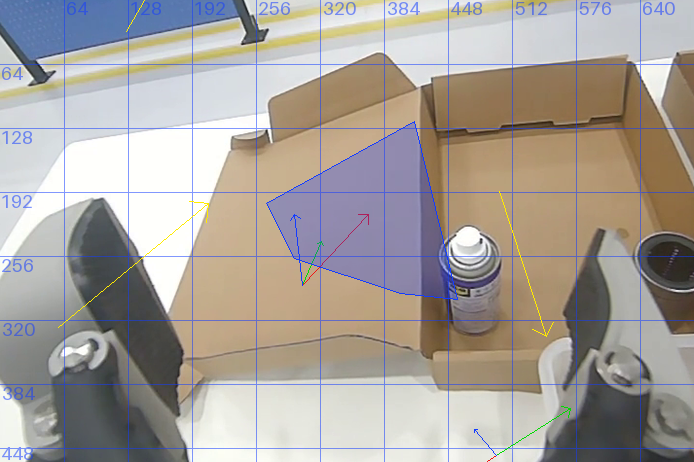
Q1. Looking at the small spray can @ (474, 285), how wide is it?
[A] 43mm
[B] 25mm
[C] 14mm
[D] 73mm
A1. A

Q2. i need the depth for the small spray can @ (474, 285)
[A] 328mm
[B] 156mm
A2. A

